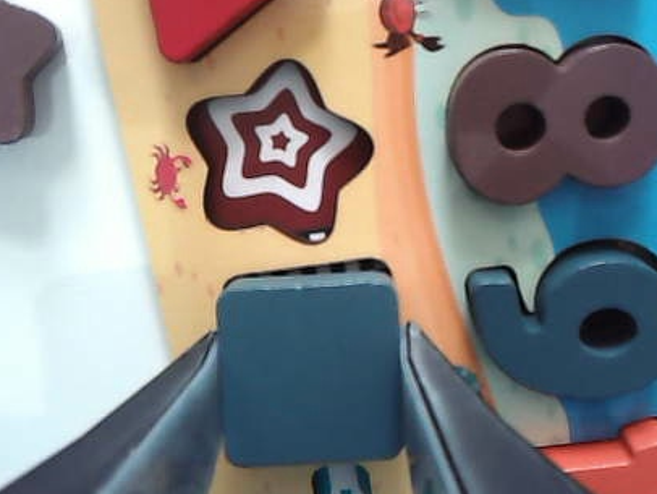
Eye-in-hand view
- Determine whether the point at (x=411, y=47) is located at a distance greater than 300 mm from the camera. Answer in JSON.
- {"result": false}
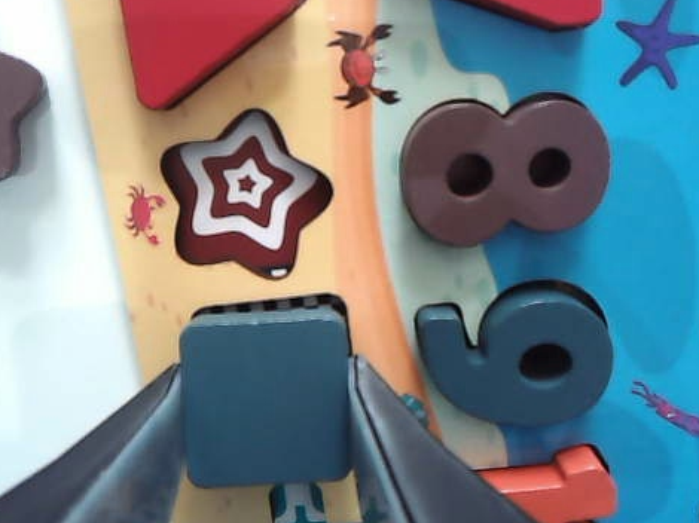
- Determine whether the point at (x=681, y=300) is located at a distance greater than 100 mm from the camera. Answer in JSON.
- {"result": true}
